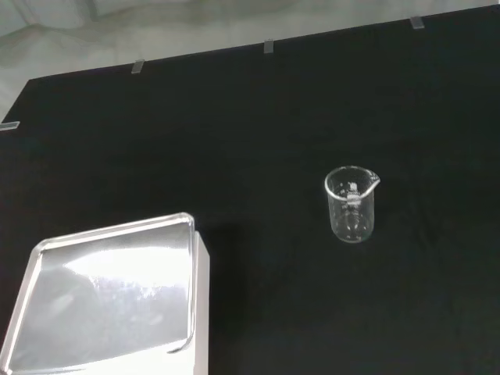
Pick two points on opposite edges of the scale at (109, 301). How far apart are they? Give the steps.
Actual size ≈ 19.1 cm
Opposite edges: (18, 294), (197, 294)
Apparent size = 197 − 18 = 179 px
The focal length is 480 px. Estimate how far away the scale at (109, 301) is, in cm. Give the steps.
Depth = focal length × actual size / apparent size = 480 × 19.1 / 179 = 51.2 cm
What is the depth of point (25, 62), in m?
1.30
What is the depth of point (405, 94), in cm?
73.2
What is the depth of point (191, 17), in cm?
114.7
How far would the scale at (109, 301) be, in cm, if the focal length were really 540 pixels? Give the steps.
Depth = focal length × actual size / apparent size = 540 × 19.1 / 179 = 57.6 cm
